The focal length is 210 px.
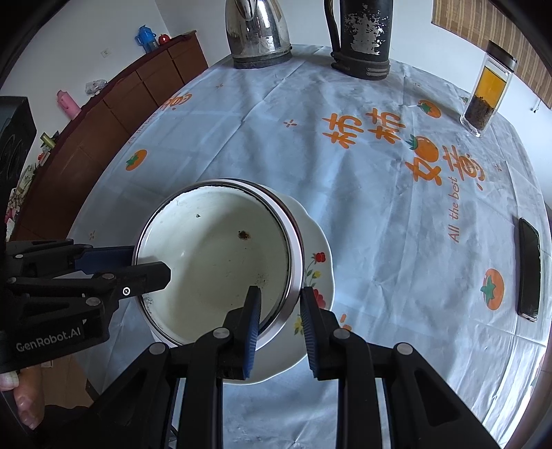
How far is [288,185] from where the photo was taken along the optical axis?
242 mm

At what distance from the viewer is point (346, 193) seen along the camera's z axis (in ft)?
0.751

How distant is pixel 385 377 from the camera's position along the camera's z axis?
63 millimetres

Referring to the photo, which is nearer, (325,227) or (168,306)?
(168,306)

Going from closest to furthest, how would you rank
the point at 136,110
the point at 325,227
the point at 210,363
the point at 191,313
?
the point at 210,363, the point at 191,313, the point at 325,227, the point at 136,110

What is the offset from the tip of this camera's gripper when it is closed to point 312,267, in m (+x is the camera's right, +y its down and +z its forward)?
(0.026, -0.013, 0.036)

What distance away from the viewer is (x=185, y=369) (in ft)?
0.212

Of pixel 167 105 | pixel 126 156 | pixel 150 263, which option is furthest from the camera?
pixel 167 105

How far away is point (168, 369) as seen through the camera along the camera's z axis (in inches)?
2.39

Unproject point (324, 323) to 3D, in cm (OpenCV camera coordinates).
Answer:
(2.1, 3.9, 9.0)

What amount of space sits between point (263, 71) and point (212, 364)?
0.542m

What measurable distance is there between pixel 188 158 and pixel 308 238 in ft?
0.779

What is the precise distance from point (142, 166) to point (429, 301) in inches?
18.27

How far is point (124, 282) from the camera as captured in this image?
0.299 ft

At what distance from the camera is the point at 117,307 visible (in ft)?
0.274

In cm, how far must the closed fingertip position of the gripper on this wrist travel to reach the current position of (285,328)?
4.5

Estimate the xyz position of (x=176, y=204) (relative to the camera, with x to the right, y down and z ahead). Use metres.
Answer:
(-0.073, -0.024, 0.139)

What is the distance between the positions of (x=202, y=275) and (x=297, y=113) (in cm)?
28.1

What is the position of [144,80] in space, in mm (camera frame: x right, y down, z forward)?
(-1208, -1409, 1215)

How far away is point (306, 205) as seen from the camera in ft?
0.753

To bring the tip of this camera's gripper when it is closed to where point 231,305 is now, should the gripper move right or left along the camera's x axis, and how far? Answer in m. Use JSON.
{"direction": "left", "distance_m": 0.038}

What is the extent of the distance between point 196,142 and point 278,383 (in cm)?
35.2

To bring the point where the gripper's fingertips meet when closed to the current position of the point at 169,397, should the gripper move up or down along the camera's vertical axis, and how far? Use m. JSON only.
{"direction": "down", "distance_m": 0.020}

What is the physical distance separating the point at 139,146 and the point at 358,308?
1.535ft

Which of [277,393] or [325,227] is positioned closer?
[277,393]

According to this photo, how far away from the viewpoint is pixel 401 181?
22.6 centimetres

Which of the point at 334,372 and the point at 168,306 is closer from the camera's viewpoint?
the point at 334,372
